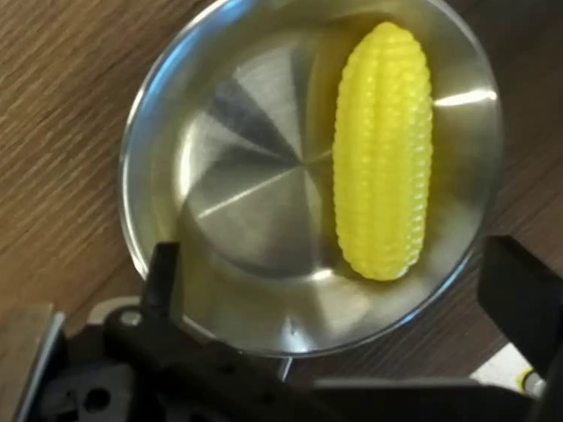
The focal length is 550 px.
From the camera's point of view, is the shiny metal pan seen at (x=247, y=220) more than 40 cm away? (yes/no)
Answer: no
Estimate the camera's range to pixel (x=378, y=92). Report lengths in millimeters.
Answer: About 181 mm from the camera.
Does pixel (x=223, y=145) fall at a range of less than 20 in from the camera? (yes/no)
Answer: yes
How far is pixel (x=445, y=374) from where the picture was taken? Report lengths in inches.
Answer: 10.3 in, roughly.
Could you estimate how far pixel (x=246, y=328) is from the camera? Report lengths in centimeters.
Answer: That's 20.6 cm.
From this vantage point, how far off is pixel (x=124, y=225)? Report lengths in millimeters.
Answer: Roughly 181 mm from the viewpoint.
